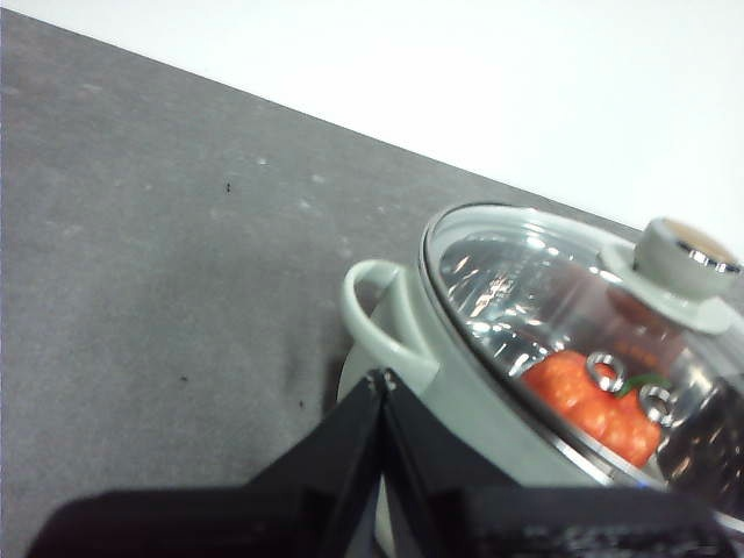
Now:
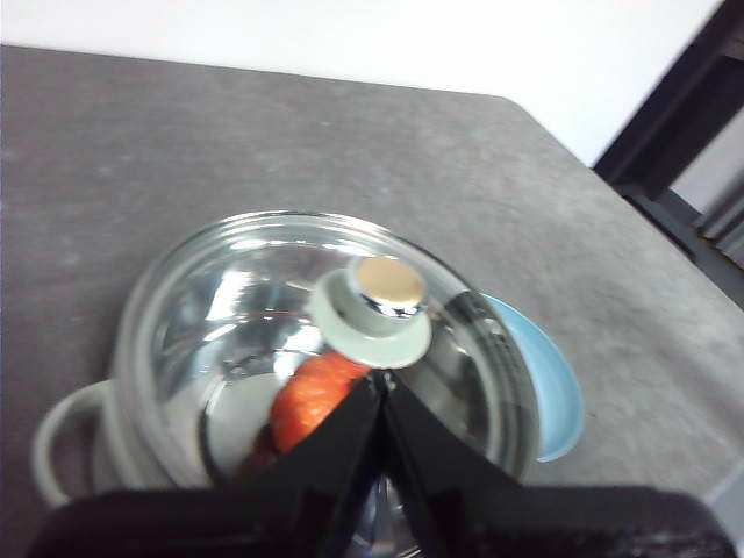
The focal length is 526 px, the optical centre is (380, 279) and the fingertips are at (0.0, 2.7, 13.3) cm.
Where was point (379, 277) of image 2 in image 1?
[689, 236]
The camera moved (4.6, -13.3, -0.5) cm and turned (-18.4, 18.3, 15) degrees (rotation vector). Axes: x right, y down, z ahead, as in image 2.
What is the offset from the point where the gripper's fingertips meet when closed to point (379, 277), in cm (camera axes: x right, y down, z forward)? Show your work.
Match in image 1: (689, 236)
Lens distortion: small
Without the rotation = (689, 236) rotated by (18.4, -18.3, -15) degrees = (470, 14)
Parallax in y = 14 - 277 = -263 px
Pixels from centre = 14 - 279 = -265 px
Depth = (focal length × move down - pixels from centre × move ahead) / parallax = (526 × (-13.3) - (-265) × (-0.5)) / (-263) = (-6995.8 - 132.5) / (-263) = -7128.3 / (-263) = 27.1 cm
Right of the camera = (x - centre x) × depth / focal length = (379 - 380) × 27.1 / 526 = -0.1 cm
Down from the camera = (y - centre y) × depth / focal length = (277 - 279) × 27.1 / 526 = -0.1 cm
From the fingertips = (right, down, depth) - fingertips = (-0.1, -0.1, 27.1) - (0.0, 2.7, 13.3) = (-0.1, -2.8, 13.8) cm
Between the fingers? no
